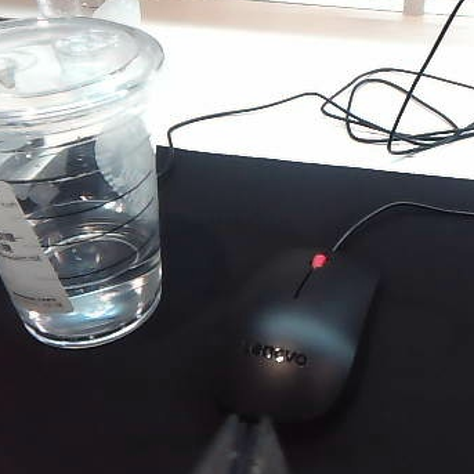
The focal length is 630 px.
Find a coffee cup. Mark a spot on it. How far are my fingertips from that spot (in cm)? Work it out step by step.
Where the fingertips would meet: pixel (251, 444), depth ≈ 9.6 cm
Coffee cup: pixel (55, 176), depth ≈ 23.1 cm
Forward = object depth − fingertip depth = 23.1 − 9.6 = 13.5 cm
Right of the fingertips ≈ -8.4 cm
Down from the fingertips ≈ -4.6 cm
Distance = √(forward² + right² + down²) = √(13.5² + (-8.4)² + (-4.6)²) = 16.6 cm
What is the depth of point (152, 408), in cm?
25.9
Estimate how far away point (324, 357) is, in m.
0.252
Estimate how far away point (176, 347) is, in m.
0.285
